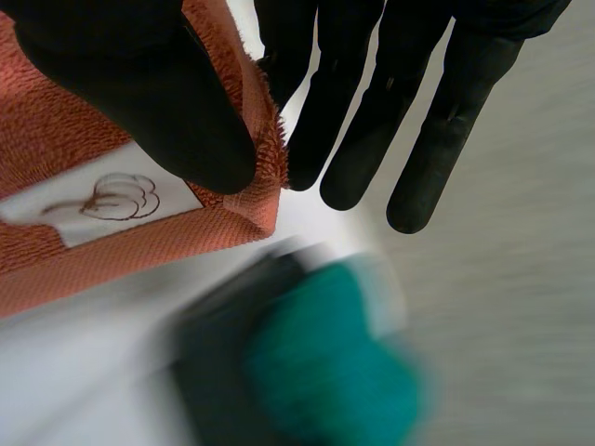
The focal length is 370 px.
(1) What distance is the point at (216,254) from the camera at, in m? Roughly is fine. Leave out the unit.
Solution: 0.37
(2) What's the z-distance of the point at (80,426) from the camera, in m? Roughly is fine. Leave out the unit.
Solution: 0.24
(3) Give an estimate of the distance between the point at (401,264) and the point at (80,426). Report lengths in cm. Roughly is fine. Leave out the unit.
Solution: 51
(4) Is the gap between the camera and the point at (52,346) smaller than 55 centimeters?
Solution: yep
